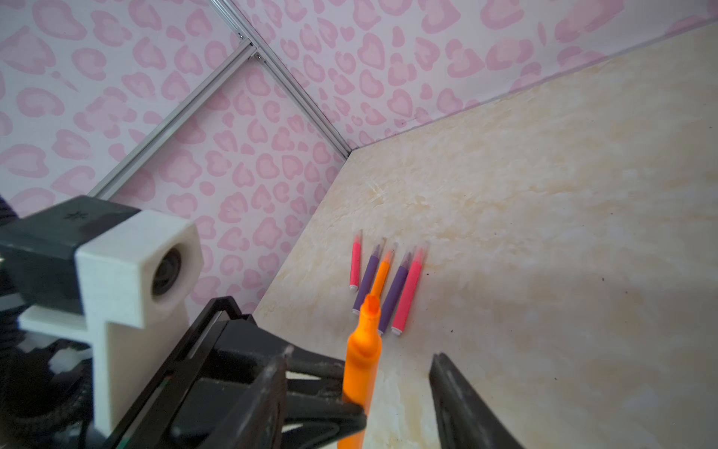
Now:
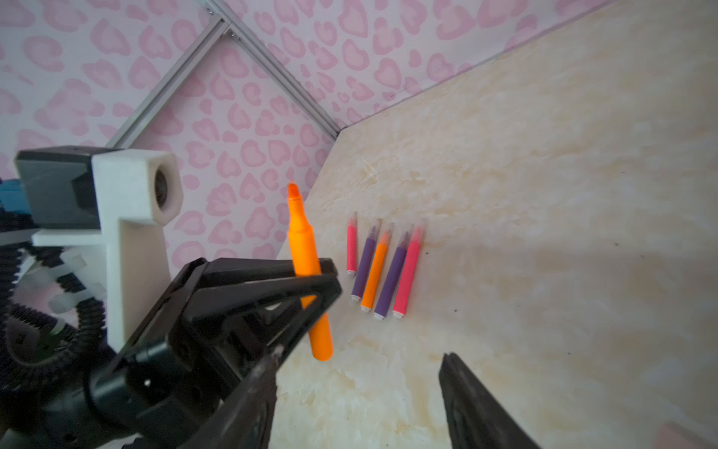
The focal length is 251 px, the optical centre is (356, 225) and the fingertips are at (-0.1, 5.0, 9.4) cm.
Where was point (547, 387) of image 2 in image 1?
[533, 410]
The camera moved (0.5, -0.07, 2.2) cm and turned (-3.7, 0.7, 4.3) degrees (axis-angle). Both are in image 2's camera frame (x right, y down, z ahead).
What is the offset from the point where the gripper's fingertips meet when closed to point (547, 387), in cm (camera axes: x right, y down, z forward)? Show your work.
Match in image 1: (533, 410)
Lens distortion: small, but non-square pixels can throw off triangulation
Estimated depth ≈ 19.9 cm
Right of the camera ≈ 15.1 cm
Down from the camera ≈ 12.1 cm
From the fingertips = (right, down, depth) − fingertips = (15.1, 12.1, 19.9) − (-0.1, 5.0, 9.4) = (15.2, 7.1, 10.5) cm
Would the fingertips close on that exact spot? no
